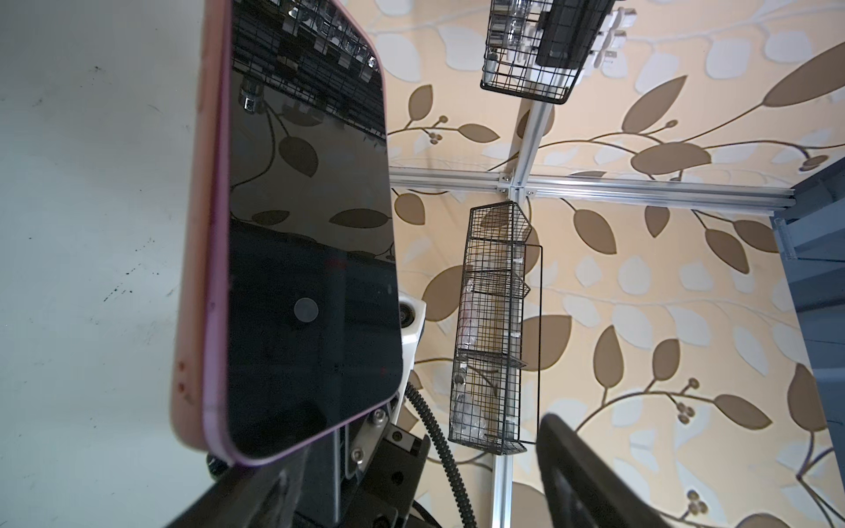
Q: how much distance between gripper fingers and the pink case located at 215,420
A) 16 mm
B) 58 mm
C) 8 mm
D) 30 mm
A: B) 58 mm
